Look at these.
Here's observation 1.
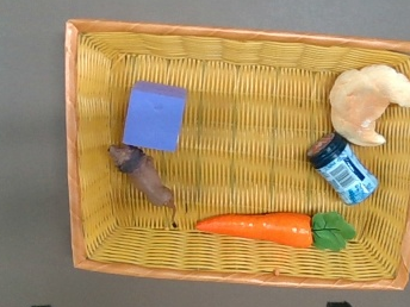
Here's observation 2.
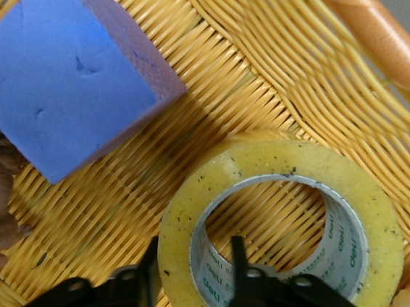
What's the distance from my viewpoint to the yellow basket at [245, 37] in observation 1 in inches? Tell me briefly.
It's 19.0 inches away.
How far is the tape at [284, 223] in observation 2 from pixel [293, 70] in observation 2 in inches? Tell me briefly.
3.7 inches
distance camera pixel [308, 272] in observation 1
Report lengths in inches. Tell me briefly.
It's about 21.6 inches away.
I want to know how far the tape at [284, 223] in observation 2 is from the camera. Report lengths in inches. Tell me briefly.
Somewhere near 6.8 inches.
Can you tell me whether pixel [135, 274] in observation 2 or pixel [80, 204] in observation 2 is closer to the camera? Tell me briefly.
Should be pixel [135, 274] in observation 2.
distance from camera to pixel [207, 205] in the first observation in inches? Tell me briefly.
I'd estimate 23.0 inches.
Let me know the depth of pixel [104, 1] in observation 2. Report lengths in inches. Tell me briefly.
4.9 inches or so.
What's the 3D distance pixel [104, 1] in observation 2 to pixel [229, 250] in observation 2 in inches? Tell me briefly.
Somewhere around 6.0 inches.
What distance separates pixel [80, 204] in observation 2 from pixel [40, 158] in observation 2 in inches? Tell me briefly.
About 3.0 inches apart.
